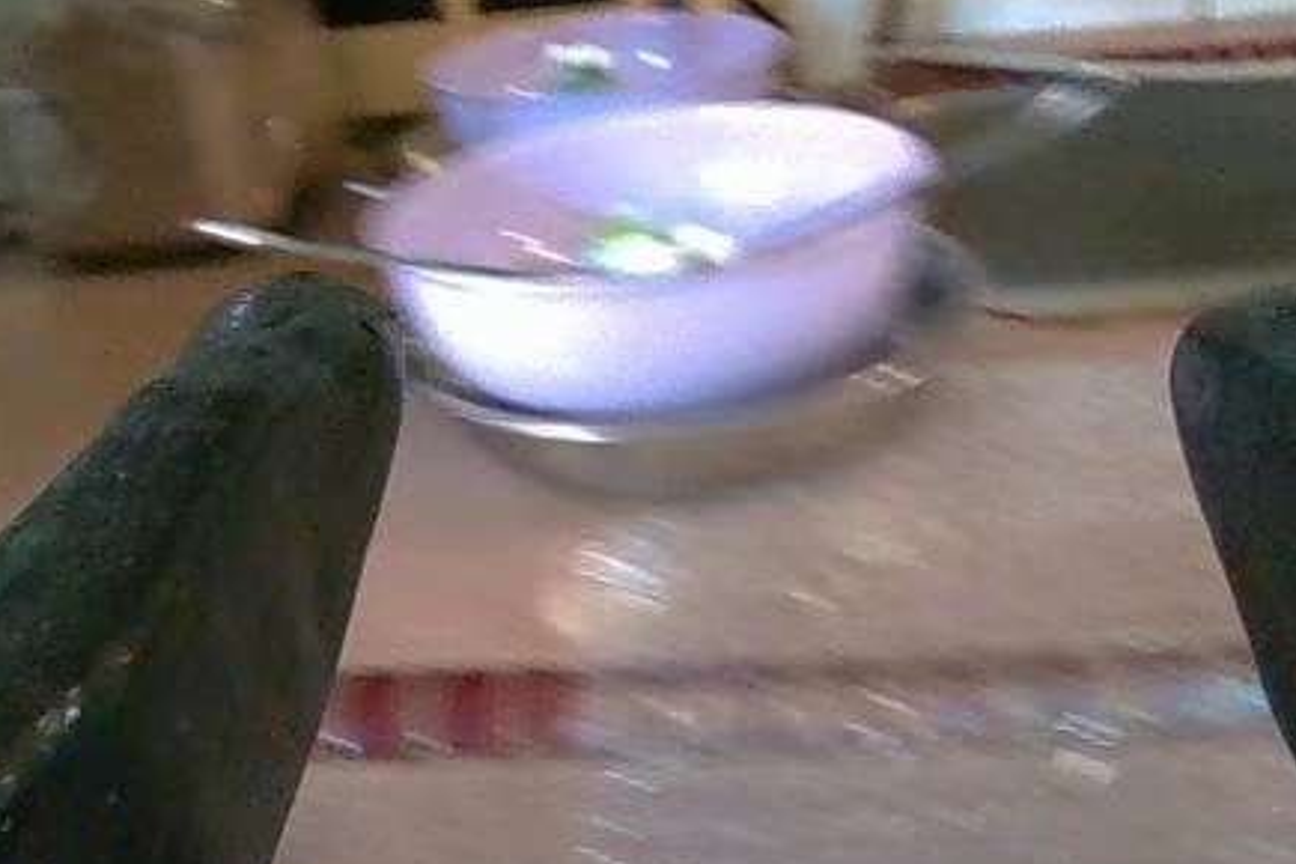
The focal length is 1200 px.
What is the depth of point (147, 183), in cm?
47.2
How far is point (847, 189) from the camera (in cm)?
35.1
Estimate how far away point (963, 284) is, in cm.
32.1
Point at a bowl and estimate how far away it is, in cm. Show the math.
Location: (671, 58)
Edges: (430, 96), (782, 35)
Apparent size = √((782 - 430)² + (96 - 35)²) = 357 px
Real size ≈ 14.7 cm
Distance = focal length · real size / apparent size = 1200 · 14.7 / 357 = 49.4 cm
